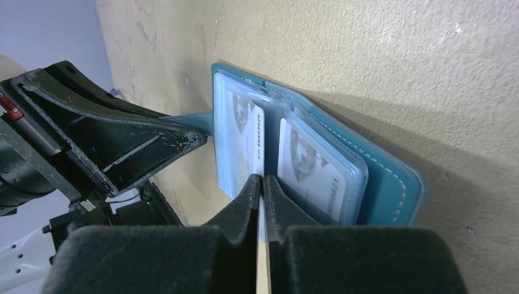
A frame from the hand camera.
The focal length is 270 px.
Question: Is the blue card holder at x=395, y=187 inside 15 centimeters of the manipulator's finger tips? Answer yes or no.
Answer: yes

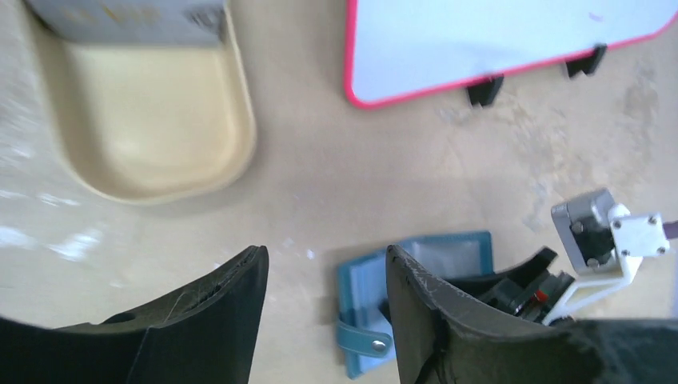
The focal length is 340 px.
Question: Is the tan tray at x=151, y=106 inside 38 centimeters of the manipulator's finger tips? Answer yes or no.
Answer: yes

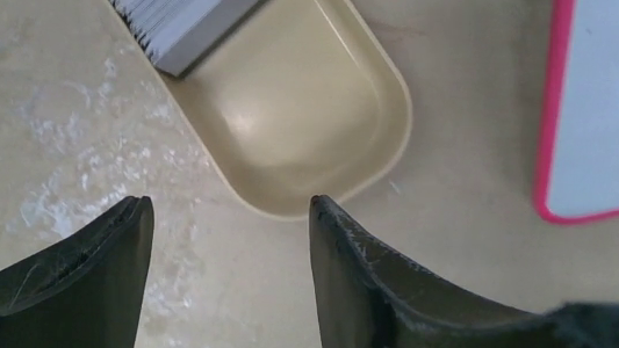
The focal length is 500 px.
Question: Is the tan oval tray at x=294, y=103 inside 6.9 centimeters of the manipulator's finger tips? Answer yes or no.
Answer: no

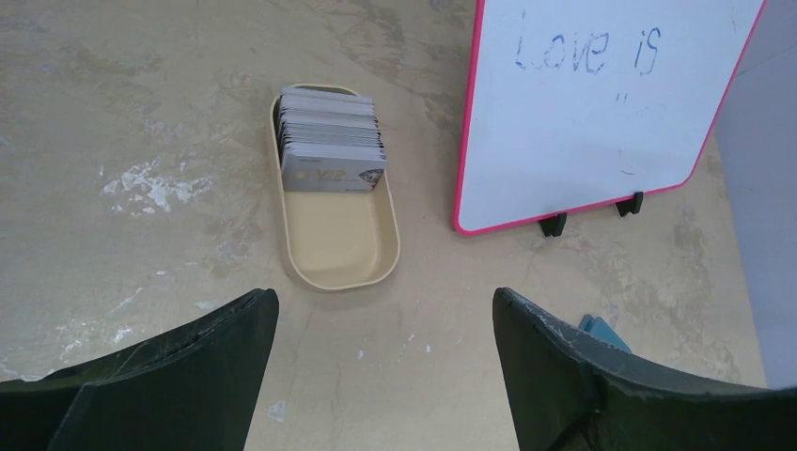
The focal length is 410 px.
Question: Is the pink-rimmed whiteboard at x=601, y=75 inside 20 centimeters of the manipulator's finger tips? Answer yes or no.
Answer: no

